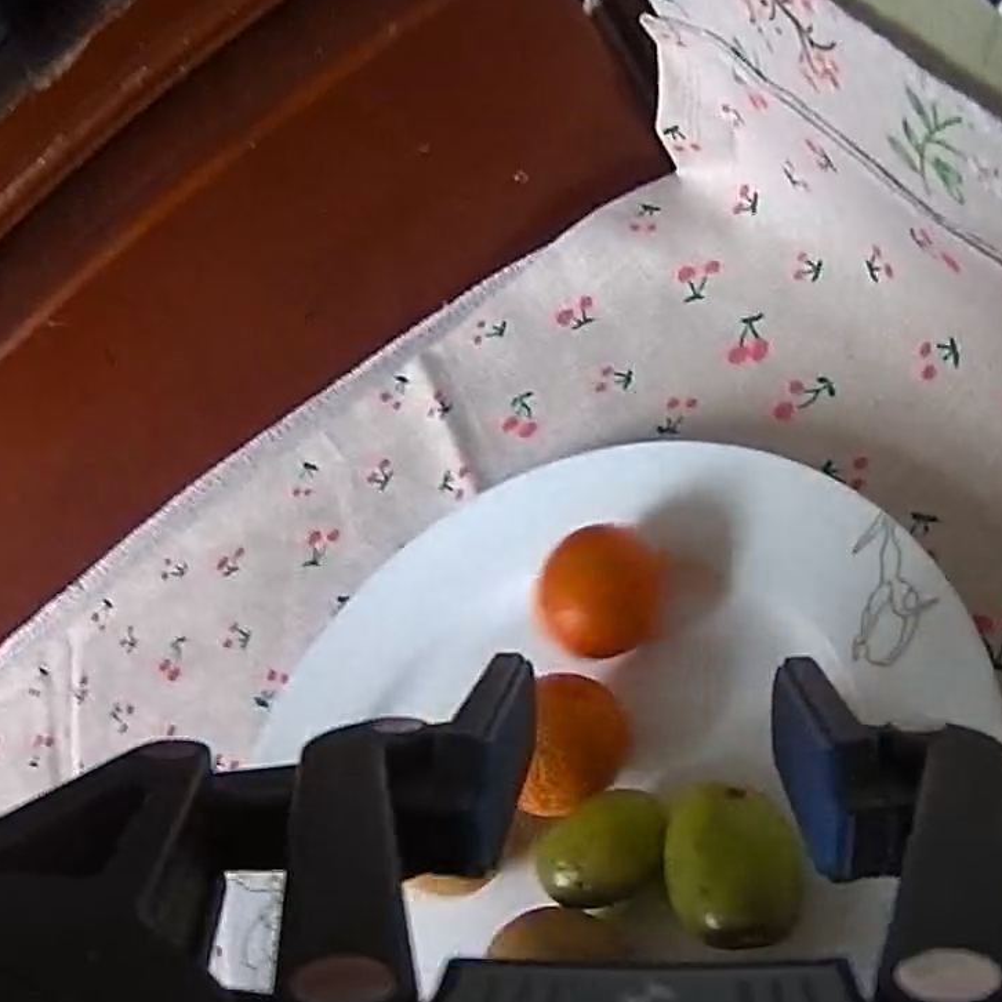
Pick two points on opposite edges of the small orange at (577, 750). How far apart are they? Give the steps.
Physical size ≈ 3.0 cm
Opposite edges: (568, 814), (588, 678)
Size in pixels = √((588 - 568)² + (814 - 678)²) = 137 px
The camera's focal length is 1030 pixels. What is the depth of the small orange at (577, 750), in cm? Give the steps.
Depth = focal length · physical size / size in pixels = 1030 · 3.0 / 137 = 22.6 cm
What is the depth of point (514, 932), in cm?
18.9
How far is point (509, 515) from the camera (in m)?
0.284
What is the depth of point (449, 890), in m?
0.226
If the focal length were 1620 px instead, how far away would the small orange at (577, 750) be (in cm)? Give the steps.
Depth = focal length · physical size / size in pixels = 1620 · 3.0 / 137 = 35.5 cm
